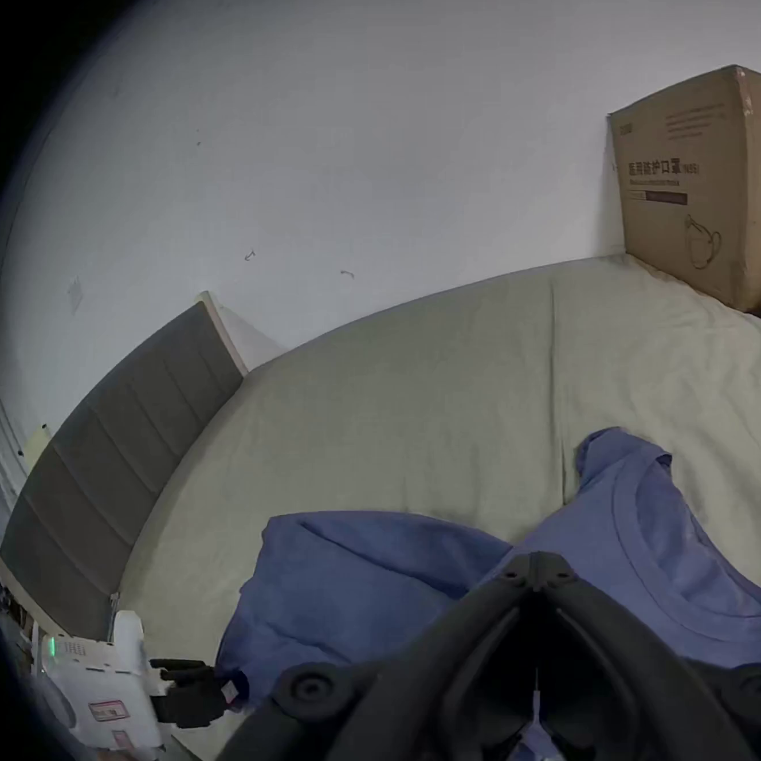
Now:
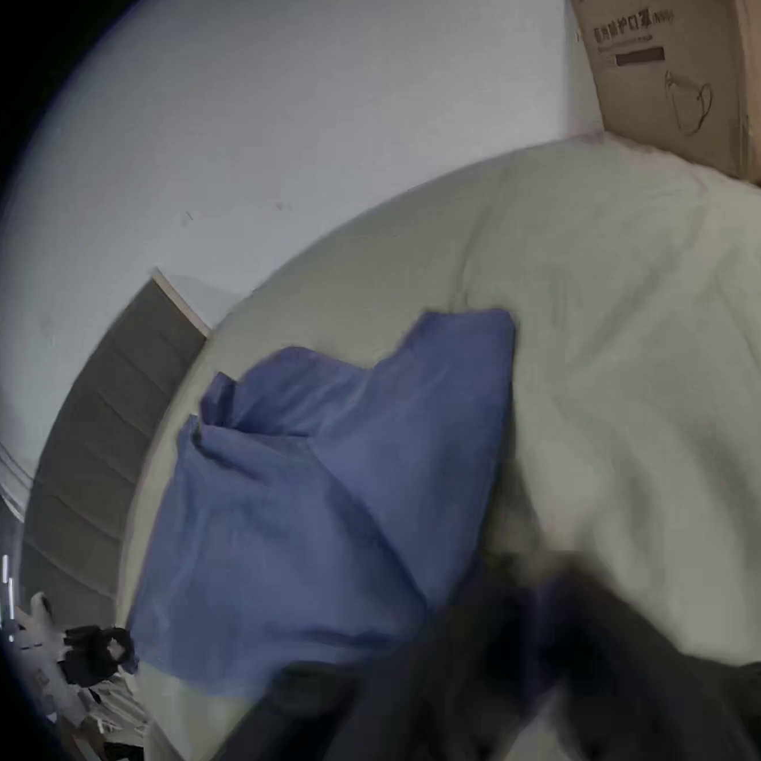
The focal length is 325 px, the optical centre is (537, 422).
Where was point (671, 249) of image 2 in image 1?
[696, 368]
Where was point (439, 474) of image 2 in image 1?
[601, 485]
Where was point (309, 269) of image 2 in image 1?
[380, 340]
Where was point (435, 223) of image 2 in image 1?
[512, 327]
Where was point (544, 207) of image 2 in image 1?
[603, 328]
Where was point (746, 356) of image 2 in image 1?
[743, 430]
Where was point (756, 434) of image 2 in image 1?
[751, 467]
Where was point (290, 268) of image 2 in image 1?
[350, 334]
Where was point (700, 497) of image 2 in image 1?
[728, 494]
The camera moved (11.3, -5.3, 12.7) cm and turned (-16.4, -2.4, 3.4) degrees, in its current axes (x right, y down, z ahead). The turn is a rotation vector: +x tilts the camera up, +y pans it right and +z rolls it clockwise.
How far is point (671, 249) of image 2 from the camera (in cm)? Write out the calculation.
Match in image 1: (696, 368)
Lens distortion: too large to triangulate
Depth ≈ 23.8 cm
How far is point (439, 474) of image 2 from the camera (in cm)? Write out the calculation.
Match in image 1: (601, 485)
Lens distortion: small
With the camera's turn undone = (601, 485) rotated by (16.4, 2.4, -3.4) degrees = (615, 387)
Shift in x = 615 - 439 = 176 px
Pixels from centre = 615 - 537 = 78 px
Depth = (focal length × move right - pixels from centre × move ahead) / shift = (325 × 11.3 - 78 × 12.7) / 176 = (3672.5 - 990.6) / 176 = 2681.9 / 176 = 15.2 cm
